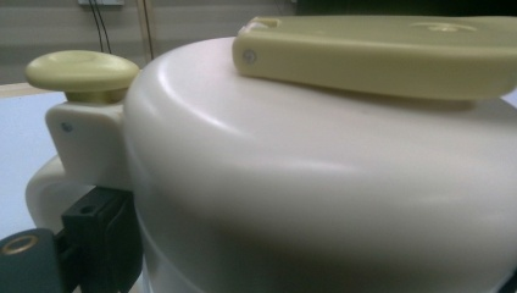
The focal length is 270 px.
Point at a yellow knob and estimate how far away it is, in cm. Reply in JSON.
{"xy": [82, 70], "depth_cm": 5.4}
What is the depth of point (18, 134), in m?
0.216
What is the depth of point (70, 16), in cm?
105.6
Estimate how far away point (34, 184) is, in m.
0.061
